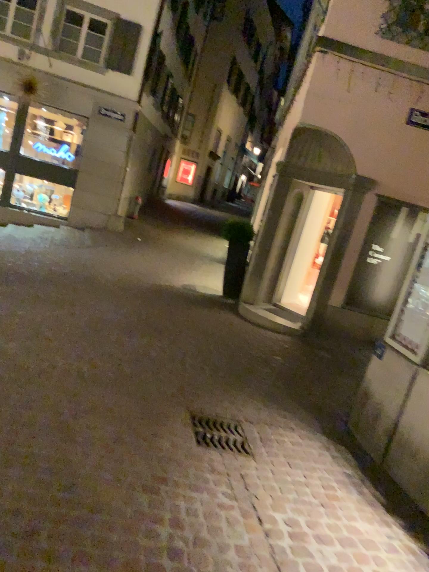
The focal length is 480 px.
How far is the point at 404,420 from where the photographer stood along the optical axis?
126 inches

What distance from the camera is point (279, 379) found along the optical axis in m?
4.55

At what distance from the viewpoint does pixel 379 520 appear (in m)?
2.59

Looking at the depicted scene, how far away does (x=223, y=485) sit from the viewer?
256 centimetres

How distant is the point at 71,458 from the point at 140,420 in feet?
2.32

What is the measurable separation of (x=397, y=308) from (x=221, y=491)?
2000 millimetres

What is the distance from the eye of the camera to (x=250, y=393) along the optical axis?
4090 mm

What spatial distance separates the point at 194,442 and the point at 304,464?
0.73 m

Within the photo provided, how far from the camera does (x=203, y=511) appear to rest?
2260 millimetres

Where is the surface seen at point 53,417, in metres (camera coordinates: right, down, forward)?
(-0.93, 0.80, 2.77)

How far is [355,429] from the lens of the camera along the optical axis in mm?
3713

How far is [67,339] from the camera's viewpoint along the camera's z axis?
4.25m

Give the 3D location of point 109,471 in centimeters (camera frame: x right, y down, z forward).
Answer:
(-52, 95, 237)

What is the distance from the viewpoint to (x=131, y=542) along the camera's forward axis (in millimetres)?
1905

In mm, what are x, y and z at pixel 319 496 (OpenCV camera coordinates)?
(600, 1227, 2697)

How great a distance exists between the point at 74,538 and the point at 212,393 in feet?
6.98
